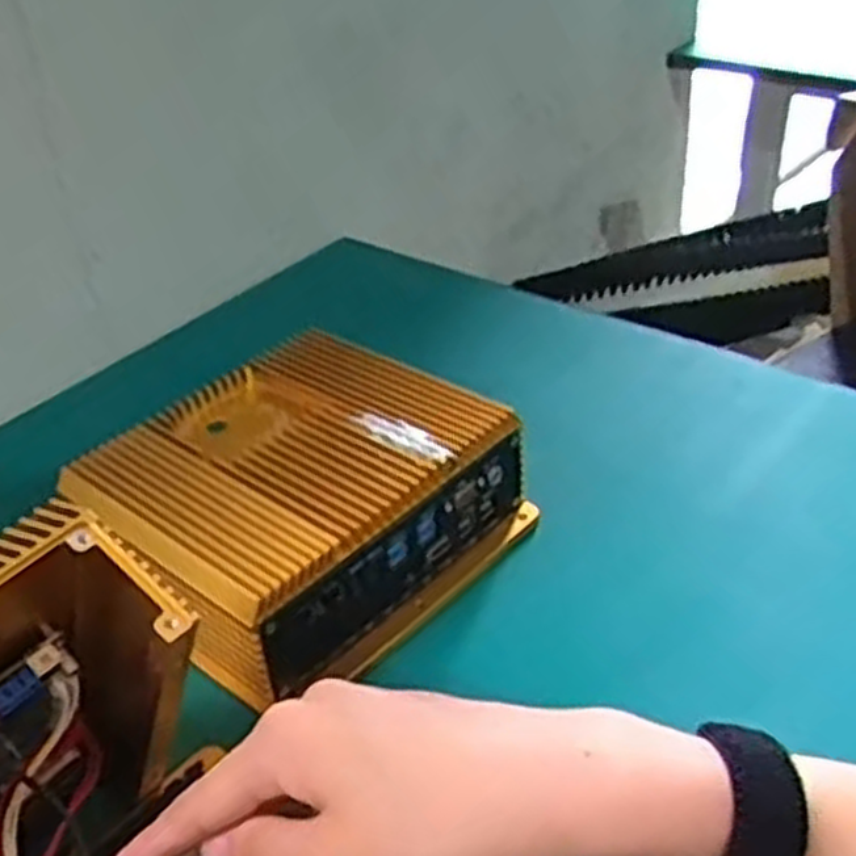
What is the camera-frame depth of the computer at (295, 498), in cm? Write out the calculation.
Opposite edges: (196, 665), (515, 411)
Actual size parallel to the image plane ≈ 21.4 cm
Apparent size = sqrt((515 - 196)^2 + (665 - 411)^2) = 408 px
Focal length ≈ 1050 px
Distance = focal length * actual size / apparent size = 1050 * 21.4 / 408 = 55.1 cm
